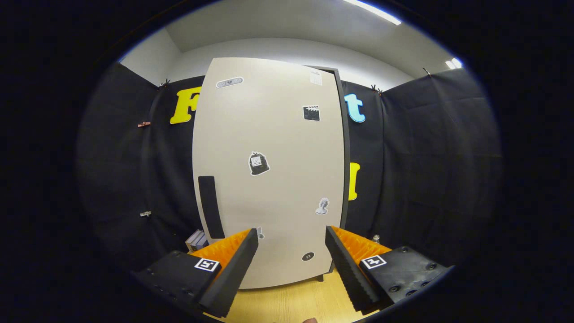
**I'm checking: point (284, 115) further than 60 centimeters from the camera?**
Nope.

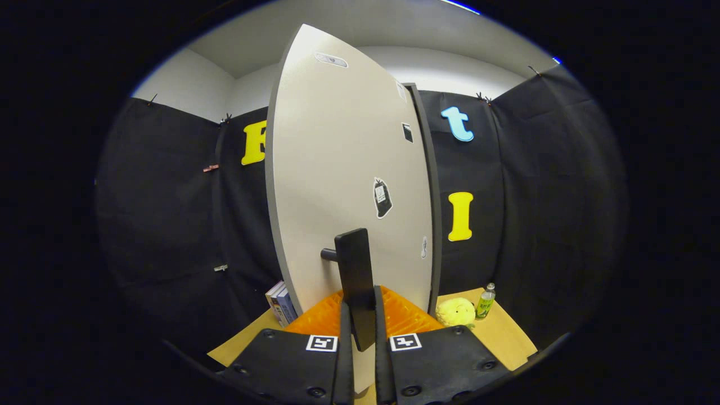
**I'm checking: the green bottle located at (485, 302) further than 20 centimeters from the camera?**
Yep.

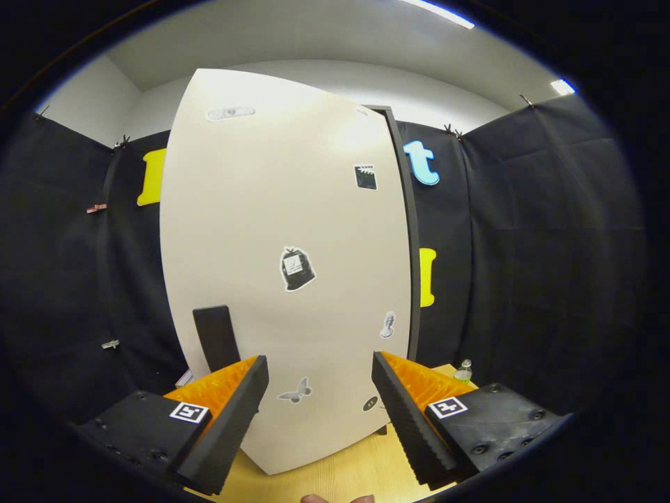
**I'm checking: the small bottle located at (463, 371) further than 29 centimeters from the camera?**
Yep.

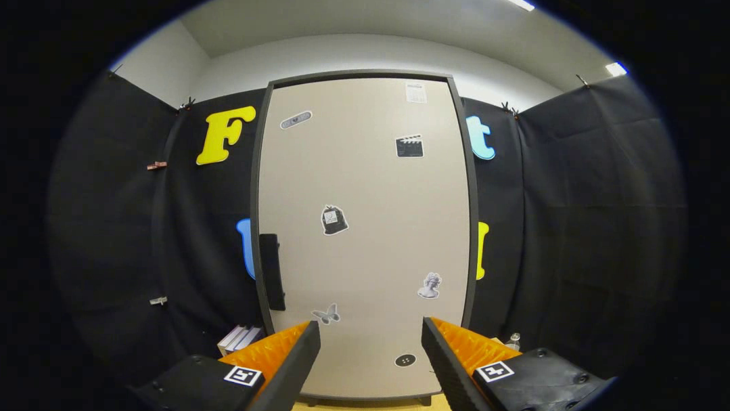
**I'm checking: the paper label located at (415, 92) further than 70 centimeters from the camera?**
Nope.

